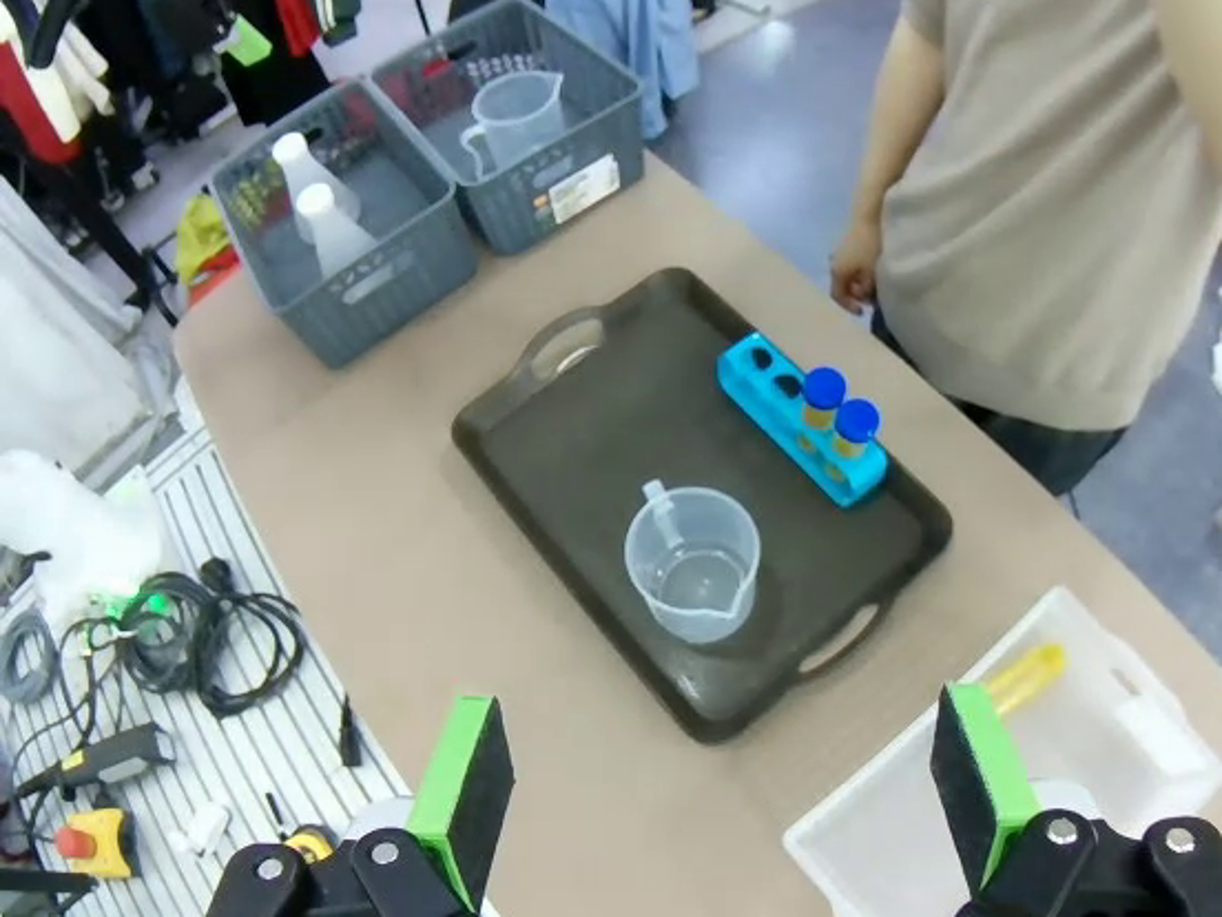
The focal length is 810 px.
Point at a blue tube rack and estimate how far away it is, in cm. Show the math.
Pixel: (764, 393)
Opposite edges: (729, 349), (872, 488)
Apparent size = sqrt((872 - 729)^2 + (488 - 349)^2) = 199 px
Physical size: about 17.4 cm
Distance = focal length * physical size / apparent size = 810 * 17.4 / 199 = 70.8 cm
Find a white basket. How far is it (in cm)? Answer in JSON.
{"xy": [1110, 732], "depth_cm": 59.2}
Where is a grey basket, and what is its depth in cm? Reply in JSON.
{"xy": [342, 315], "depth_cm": 73.5}
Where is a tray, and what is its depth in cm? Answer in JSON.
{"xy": [612, 404], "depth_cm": 75.1}
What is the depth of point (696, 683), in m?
0.638
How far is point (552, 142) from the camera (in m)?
0.741
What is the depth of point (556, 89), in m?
0.788
